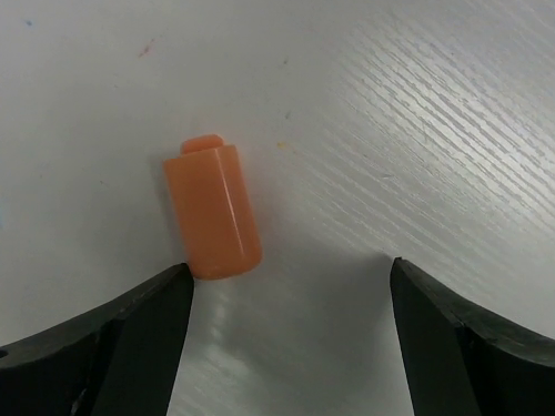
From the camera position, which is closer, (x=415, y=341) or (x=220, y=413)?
(x=415, y=341)

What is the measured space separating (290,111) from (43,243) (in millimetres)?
94

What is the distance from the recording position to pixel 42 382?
68 millimetres

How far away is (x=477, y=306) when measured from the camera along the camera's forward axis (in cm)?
9.8

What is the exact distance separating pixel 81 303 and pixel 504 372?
137 mm

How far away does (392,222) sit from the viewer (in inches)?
5.77

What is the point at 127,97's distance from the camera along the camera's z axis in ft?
0.475

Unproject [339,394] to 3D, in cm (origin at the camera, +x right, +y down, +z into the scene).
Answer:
(2.2, 6.7, 15.6)

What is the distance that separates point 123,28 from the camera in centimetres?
14.2

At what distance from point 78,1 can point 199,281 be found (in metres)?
0.097

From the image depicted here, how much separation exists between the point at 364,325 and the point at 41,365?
108 millimetres

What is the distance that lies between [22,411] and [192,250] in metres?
0.080

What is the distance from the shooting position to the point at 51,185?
150mm

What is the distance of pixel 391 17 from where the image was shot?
138 mm

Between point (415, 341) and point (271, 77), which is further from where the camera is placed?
point (271, 77)

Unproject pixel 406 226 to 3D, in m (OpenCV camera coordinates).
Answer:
(0.044, 0.006, 0.147)

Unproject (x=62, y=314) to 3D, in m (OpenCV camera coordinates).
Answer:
(-0.074, 0.037, 0.155)

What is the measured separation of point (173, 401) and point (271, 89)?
0.375 feet

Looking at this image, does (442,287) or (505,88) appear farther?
(505,88)

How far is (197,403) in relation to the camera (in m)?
0.158

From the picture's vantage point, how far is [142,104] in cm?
14.5
